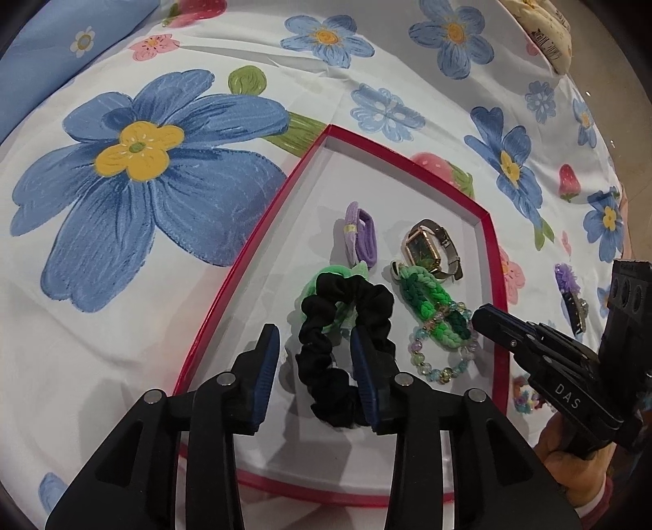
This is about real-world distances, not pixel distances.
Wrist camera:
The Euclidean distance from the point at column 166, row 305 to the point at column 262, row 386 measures 7.8 centimetres.
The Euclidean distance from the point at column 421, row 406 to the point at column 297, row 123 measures 25.6 centimetres.
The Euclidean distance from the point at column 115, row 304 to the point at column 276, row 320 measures 9.8 centimetres.
